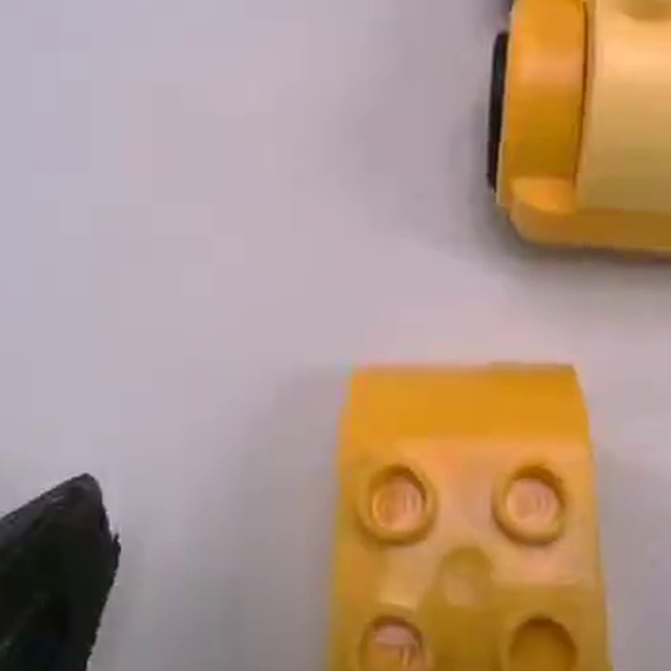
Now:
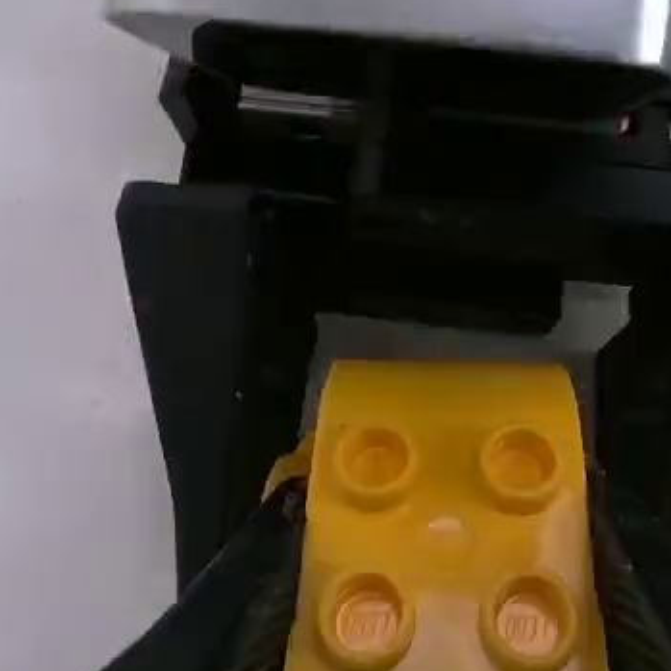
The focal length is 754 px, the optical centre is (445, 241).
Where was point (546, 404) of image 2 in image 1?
moved
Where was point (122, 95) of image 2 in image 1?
out of view
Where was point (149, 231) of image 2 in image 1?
moved
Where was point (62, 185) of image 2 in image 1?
out of view
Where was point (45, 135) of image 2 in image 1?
out of view
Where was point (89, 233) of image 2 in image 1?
out of view
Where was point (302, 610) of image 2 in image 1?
on the gripper
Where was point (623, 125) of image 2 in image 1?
out of view
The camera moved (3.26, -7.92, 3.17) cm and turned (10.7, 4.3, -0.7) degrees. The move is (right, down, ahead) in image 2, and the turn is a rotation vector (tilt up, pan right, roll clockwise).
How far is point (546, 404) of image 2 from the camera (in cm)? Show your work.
Match in image 1: it moved, so can't triangulate
Depth by eye ≈ 9.6 cm
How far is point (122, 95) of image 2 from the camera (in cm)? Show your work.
Match in image 1: out of view, so can't triangulate
Depth by eye ≈ 22.2 cm
